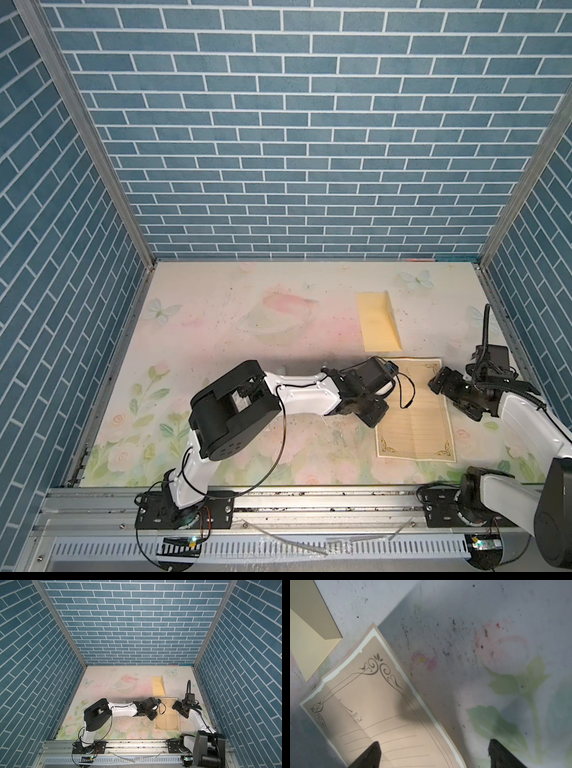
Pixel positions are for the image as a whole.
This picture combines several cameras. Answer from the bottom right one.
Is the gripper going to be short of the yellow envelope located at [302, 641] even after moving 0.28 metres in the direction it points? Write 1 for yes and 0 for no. 0
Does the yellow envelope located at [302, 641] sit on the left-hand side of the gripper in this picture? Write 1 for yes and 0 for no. 1
